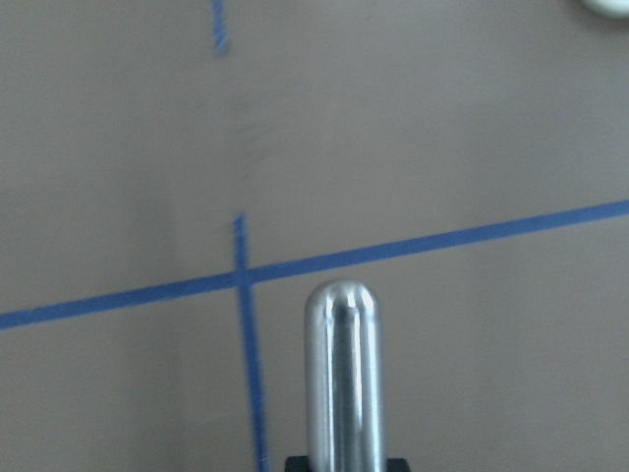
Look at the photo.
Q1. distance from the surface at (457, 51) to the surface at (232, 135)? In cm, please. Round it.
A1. about 16 cm

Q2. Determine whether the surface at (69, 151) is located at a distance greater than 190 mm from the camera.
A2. yes

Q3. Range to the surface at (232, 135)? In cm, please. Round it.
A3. about 29 cm

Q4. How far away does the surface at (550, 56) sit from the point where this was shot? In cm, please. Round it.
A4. about 31 cm

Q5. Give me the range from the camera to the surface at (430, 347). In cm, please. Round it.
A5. about 29 cm

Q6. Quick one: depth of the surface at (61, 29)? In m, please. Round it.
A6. about 0.29 m

